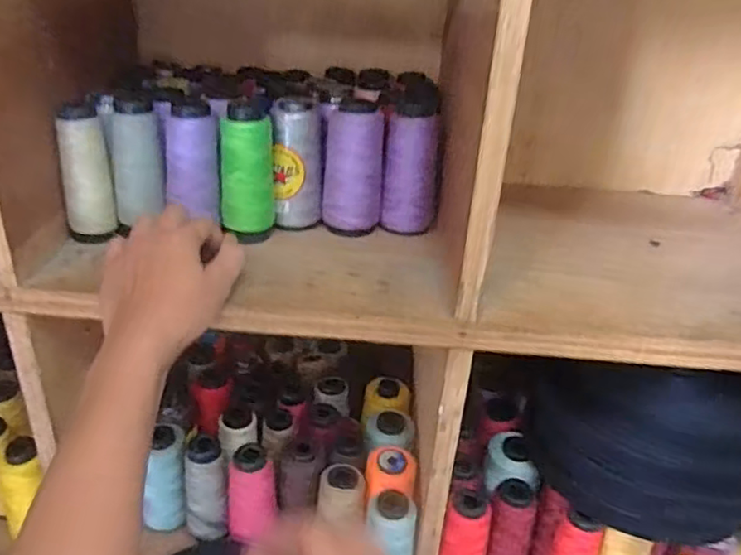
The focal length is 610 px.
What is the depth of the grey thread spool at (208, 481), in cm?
60.2
